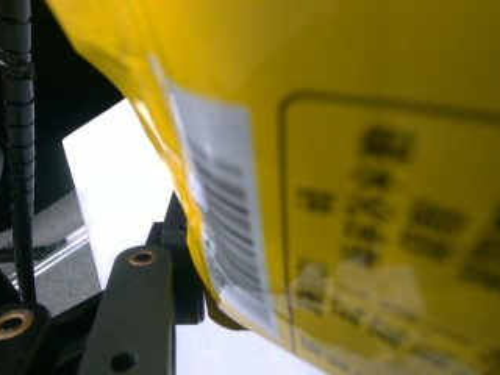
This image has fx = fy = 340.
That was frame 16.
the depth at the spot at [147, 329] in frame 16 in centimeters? about 6.2 cm
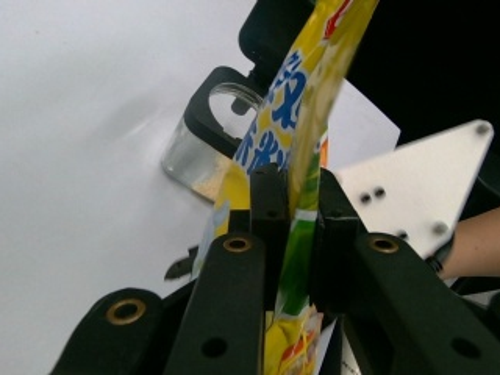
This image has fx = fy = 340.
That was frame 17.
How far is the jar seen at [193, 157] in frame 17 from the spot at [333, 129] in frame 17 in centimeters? about 22.7 cm
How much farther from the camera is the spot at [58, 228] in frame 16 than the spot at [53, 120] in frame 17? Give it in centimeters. 98.2 cm
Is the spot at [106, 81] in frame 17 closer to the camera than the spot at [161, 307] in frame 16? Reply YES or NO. NO
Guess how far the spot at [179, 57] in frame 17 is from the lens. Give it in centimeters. about 37.2 cm
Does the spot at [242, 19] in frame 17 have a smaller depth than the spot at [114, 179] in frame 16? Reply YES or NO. NO
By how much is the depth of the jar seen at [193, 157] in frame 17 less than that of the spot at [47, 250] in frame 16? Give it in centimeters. 91.8 cm
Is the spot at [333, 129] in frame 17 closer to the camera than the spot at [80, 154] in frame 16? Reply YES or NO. NO
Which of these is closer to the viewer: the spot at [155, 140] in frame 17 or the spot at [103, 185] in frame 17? the spot at [103, 185] in frame 17
